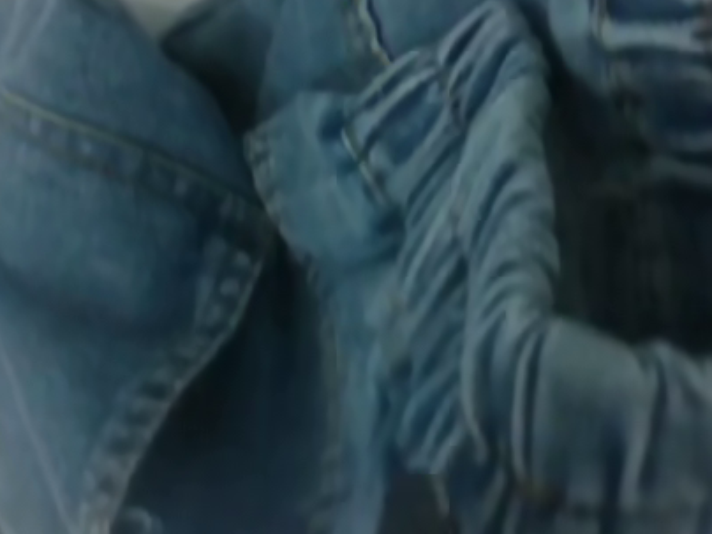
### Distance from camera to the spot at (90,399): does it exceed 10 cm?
Yes

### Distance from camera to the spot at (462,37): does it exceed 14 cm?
Yes

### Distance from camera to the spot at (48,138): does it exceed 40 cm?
No

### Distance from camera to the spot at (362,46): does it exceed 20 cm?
Yes

